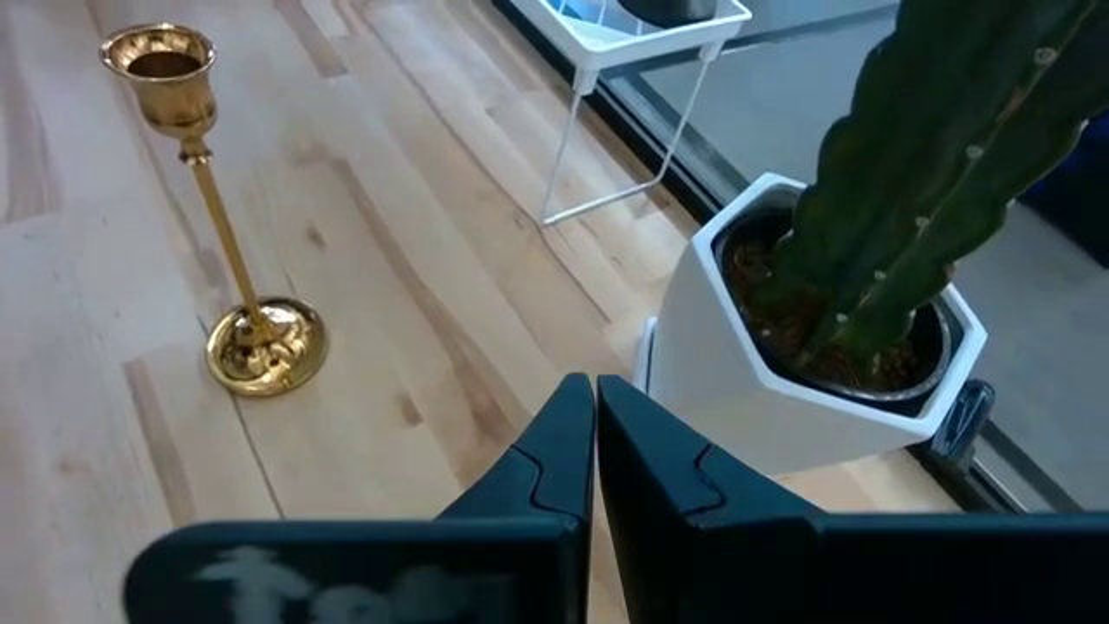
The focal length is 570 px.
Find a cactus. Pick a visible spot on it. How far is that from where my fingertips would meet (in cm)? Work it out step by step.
Where the fingertips would meet: at (606, 403), depth ≈ 10.9 cm
Cactus: at (983, 78), depth ≈ 16.1 cm
Ahead = object depth − fingertip depth = 16.1 − 10.9 = 5.2 cm
Right of the fingertips ≈ 11.5 cm
Down from the fingertips ≈ -8.5 cm
Distance = √(ahead² + right² + down²) = √(5.2² + 11.5² + (-8.5)²) = 15.2 cm
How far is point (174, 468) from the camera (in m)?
0.290
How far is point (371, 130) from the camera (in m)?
0.455
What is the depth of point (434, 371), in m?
0.349
